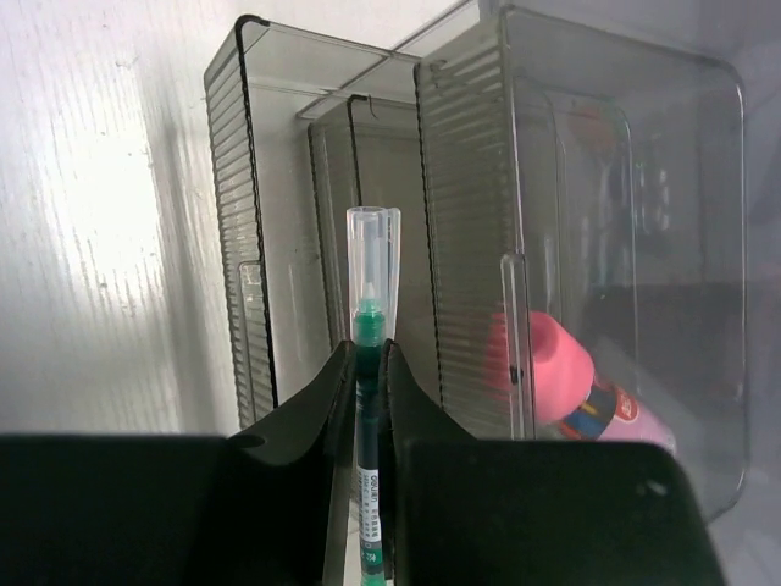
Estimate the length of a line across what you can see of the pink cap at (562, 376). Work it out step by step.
Real size ≈ 3.8 cm
Endpoints: (560, 324), (565, 415)
Size in pixels = √((565 − 560)² + (415 − 324)²) = 91 px
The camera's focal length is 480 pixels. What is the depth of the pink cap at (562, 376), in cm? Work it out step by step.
Distance from the camera = focal length × real size / size in pixels = 480 × 3.8 / 91 = 20.0 cm
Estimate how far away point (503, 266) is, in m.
0.170
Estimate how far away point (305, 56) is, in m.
0.199
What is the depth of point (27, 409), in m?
0.217
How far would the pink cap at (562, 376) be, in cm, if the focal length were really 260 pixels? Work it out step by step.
Distance from the camera = focal length × real size / size in pixels = 260 × 3.8 / 91 = 10.9 cm
